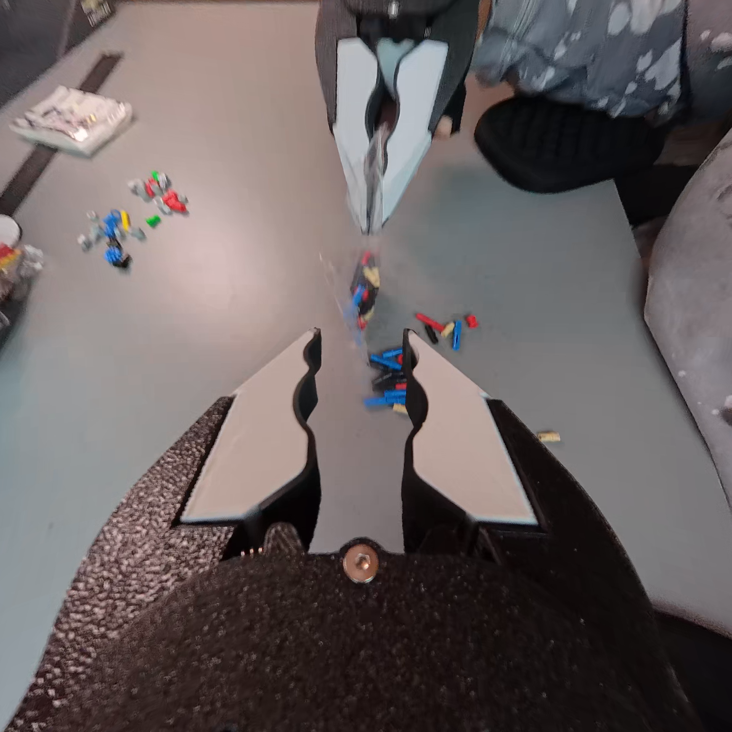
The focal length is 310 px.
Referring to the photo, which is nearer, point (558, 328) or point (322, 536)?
point (322, 536)

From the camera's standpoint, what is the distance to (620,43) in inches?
10.05

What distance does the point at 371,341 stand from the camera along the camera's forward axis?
0.239m

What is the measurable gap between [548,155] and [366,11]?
0.671 feet

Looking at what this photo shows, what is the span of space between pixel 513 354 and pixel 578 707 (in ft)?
0.715

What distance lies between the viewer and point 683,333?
212 mm

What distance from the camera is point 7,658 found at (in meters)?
0.167

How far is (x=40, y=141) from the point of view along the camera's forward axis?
0.340 metres

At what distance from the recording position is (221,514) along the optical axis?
6.3cm

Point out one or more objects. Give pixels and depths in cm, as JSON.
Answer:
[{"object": "booklet", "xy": [71, 119], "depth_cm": 34.0}, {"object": "table", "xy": [237, 356], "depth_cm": 23.6}]

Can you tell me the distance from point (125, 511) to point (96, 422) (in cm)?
21.0

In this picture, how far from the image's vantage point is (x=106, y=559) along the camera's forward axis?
0.055 m

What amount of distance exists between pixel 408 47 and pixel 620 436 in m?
0.282

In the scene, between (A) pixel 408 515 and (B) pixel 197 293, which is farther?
(B) pixel 197 293

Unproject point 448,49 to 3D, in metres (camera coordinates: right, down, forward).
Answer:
(0.045, -0.173, 0.168)

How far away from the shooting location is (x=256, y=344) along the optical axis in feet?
0.787

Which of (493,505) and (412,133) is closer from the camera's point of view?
(493,505)

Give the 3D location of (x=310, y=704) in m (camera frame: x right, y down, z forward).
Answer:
(-0.007, 0.042, 0.038)
